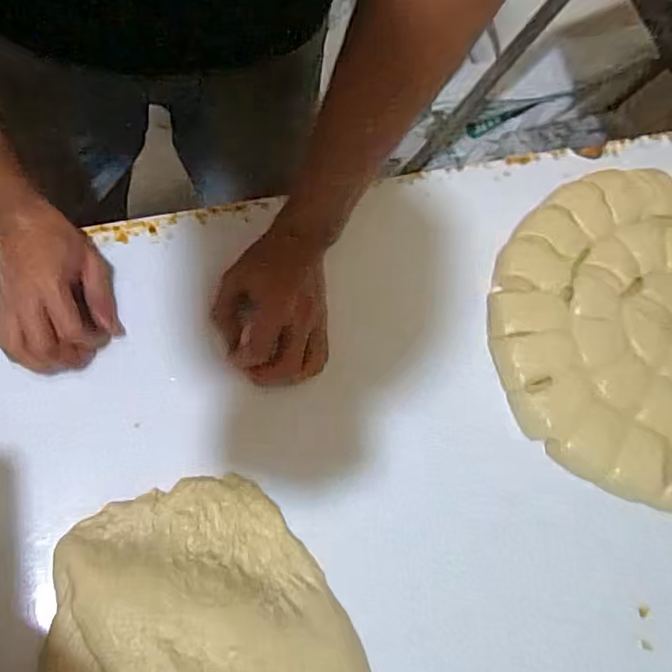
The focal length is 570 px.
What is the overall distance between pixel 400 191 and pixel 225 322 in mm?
240

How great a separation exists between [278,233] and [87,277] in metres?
0.165

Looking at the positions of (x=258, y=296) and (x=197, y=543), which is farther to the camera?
(x=258, y=296)

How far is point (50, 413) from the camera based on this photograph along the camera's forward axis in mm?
446

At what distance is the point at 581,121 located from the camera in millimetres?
1393

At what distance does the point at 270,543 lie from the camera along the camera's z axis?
44.0cm

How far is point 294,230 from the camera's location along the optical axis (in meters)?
0.473

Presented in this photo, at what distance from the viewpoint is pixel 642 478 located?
1.772 ft

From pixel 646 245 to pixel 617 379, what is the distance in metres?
0.152

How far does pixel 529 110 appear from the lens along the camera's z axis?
4.879ft

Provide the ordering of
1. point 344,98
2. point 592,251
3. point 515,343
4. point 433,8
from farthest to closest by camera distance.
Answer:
point 592,251 → point 515,343 → point 344,98 → point 433,8

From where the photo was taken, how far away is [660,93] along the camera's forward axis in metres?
1.407

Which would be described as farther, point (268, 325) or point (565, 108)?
point (565, 108)

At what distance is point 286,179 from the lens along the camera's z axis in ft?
2.195

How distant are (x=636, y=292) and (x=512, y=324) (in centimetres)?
12.7

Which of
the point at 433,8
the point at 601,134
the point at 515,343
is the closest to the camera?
the point at 433,8

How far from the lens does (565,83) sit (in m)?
1.439

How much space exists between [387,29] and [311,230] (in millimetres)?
146

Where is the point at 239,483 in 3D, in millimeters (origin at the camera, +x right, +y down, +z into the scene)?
(-83, 121, 451)

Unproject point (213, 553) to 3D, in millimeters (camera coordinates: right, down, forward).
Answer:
(-97, 168, 417)

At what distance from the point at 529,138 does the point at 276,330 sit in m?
1.033

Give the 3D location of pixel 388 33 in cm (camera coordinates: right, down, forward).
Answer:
(2.8, -19.6, 39.6)

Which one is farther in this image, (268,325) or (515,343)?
(515,343)
